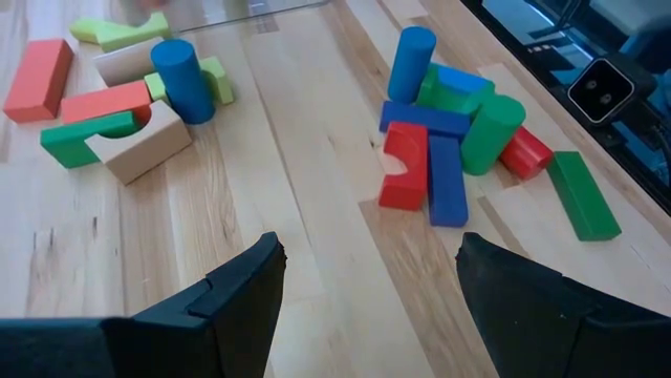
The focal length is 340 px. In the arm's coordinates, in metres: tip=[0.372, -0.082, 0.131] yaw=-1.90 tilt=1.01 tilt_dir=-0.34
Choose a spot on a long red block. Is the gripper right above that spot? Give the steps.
Long red block: at (40, 78)
Where the gripper would land: (354, 346)
Error right in the picture ≈ -0.261 m
Error up in the picture ≈ 0.199 m
Picture right, in the arm's axes = (cos(yaw), sin(yaw)) = (cos(-1.90), sin(-1.90)) = (-0.323, -0.946)
Picture up, in the arm's axes = (-sin(yaw), cos(yaw)) = (0.946, -0.323)
Move = error right × picture right + error up × picture up = -0.261 × (-0.323, -0.946) + 0.199 × (0.946, -0.323) = (0.273, 0.183) m
Target = tip + move = (0.372, -0.082) + (0.273, 0.183) = (0.645, 0.101) m
Length of the move = √(0.273² + 0.183²) = 0.329 m
Lined up (within 0.02 m)? 0.329 ≥ 0.02, so no
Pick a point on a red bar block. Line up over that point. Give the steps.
Red bar block: at (525, 158)
Where the gripper would land: (354, 346)
Error right in the picture ≈ 0.135 m
Error up in the picture ≈ 0.128 m
Picture right, in the arm's axes = (cos(yaw), sin(yaw)) = (cos(-1.90), sin(-1.90)) = (-0.323, -0.946)
Picture up, in the arm's axes = (-sin(yaw), cos(yaw)) = (0.946, -0.323)
Move = error right × picture right + error up × picture up = 0.135 × (-0.323, -0.946) + 0.128 × (0.946, -0.323) = (0.077, -0.169) m
Target = tip + move = (0.372, -0.082) + (0.077, -0.169) = (0.449, -0.251) m
Length of the move = √(0.077² + (-0.169)²) = 0.186 m
Already lined up (within 0.02 m)? 0.186 ≥ 0.02, so no
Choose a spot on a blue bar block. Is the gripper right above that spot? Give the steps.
Blue bar block: at (173, 53)
Where the gripper would land: (354, 346)
Error right in the picture ≈ -0.129 m
Error up in the picture ≈ 0.177 m
Picture right, in the arm's axes = (cos(yaw), sin(yaw)) = (cos(-1.90), sin(-1.90)) = (-0.323, -0.946)
Picture up, in the arm's axes = (-sin(yaw), cos(yaw)) = (0.946, -0.323)
Move = error right × picture right + error up × picture up = -0.129 × (-0.323, -0.946) + 0.177 × (0.946, -0.323) = (0.209, 0.065) m
Target = tip + move = (0.372, -0.082) + (0.209, 0.065) = (0.581, -0.017) m
Length of the move = √(0.209² + 0.065²) = 0.219 m
Lined up (within 0.02 m)? 0.219 ≥ 0.02, so no
